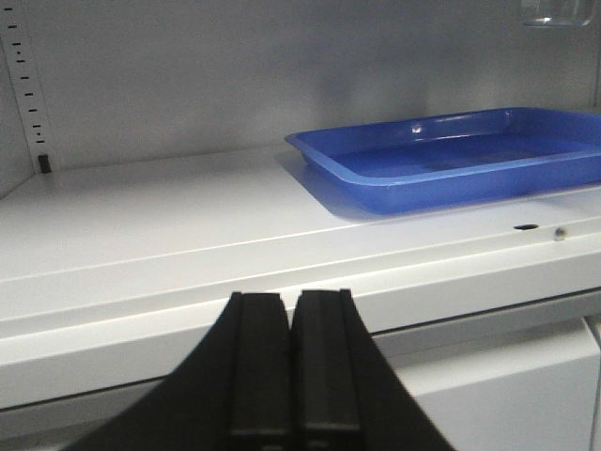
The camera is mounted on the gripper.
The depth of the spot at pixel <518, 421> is 29.3 centimetres.
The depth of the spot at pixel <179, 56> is 60.6 centimetres.
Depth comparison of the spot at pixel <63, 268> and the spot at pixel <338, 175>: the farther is the spot at pixel <338, 175>.
